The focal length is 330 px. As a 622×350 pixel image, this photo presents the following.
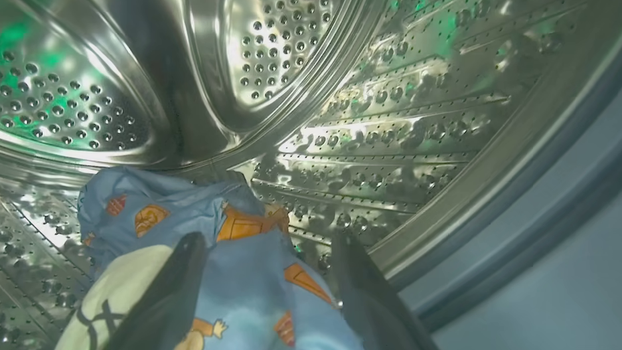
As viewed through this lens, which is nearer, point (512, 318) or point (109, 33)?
point (512, 318)

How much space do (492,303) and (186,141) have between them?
0.328 meters

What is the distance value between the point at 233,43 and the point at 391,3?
0.157 m

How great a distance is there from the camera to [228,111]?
356 mm

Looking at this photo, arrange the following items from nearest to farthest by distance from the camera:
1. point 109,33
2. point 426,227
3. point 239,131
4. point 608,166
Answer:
point 608,166, point 426,227, point 109,33, point 239,131

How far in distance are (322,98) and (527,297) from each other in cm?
28.1

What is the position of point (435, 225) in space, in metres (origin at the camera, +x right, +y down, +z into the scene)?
(0.053, 0.022, 0.148)

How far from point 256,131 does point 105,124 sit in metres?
0.161

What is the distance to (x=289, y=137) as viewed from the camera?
1.201 ft

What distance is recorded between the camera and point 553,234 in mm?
112

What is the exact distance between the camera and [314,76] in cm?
36.6

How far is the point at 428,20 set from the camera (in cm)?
28.9

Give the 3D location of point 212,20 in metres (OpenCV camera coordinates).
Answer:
(-0.089, -0.140, 0.287)

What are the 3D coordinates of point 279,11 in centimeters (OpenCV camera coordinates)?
(-3.2, -16.2, 32.2)

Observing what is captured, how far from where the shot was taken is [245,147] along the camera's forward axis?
37.6 cm

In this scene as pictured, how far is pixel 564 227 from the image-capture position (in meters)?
0.110

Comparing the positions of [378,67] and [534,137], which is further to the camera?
[378,67]

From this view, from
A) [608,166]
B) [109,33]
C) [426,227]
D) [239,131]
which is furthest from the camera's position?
[239,131]

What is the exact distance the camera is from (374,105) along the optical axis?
0.319 metres

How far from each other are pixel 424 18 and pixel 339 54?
9.4 cm

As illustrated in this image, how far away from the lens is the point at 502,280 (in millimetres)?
119

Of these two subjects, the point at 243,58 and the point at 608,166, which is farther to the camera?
the point at 243,58

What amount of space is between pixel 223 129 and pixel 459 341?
0.309m
